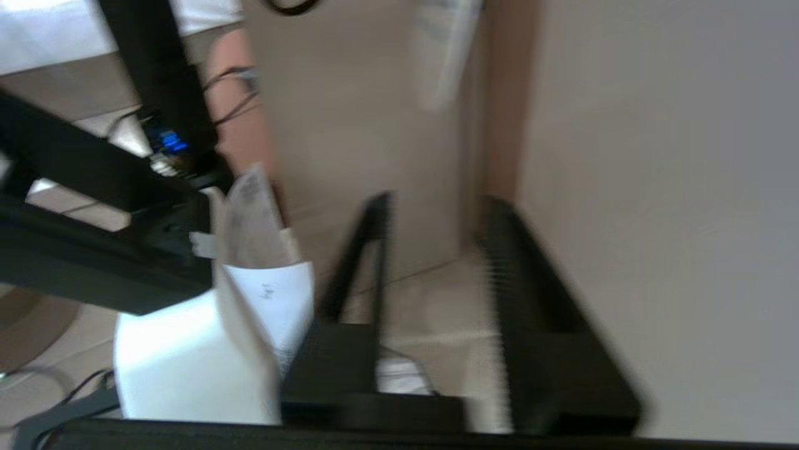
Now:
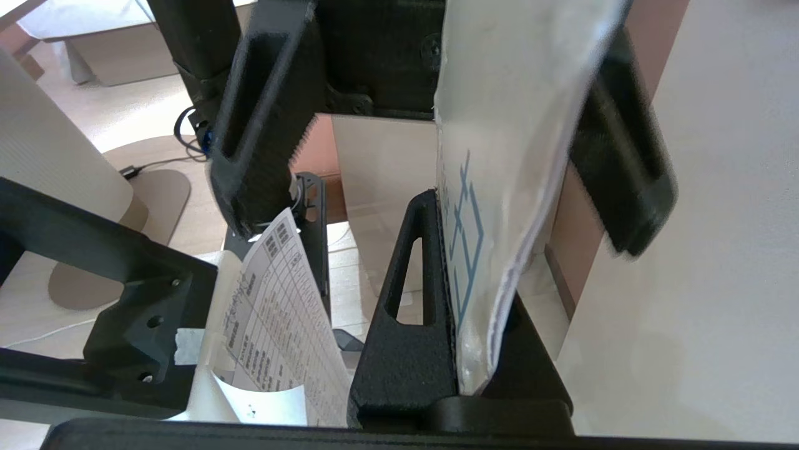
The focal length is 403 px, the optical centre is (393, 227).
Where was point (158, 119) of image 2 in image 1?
hidden
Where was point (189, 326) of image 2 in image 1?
[199, 231]
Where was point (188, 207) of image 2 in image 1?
hidden
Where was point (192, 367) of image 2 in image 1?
[209, 260]
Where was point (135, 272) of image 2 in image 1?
[136, 200]
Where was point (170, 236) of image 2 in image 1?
hidden
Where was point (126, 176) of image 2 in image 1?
hidden
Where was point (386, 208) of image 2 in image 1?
[324, 206]
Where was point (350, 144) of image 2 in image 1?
[284, 144]
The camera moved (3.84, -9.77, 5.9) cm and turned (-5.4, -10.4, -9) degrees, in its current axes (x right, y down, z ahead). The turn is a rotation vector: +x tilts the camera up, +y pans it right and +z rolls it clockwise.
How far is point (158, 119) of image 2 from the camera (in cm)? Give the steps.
Match in image 1: hidden, so can't triangulate
Depth by eye ≈ 161.7 cm
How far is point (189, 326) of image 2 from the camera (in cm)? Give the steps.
Match in image 1: (199, 231)
Lens distortion: small
Without the rotation = (199, 231) rotated by (5.4, 10.4, 9) degrees = (286, 171)
Parallax in y = 171 − 326 = -155 px
Pixels from centre = 171 − 227 = -56 px
Depth = (focal length × move down − pixels from centre × move ahead) / parallax = (403 × (-9.77) − (-56) × 5.9) / (-155) = (-3937.31 − (-330.4)) / (-155) = -3606.91 / (-155) = 23.3 cm
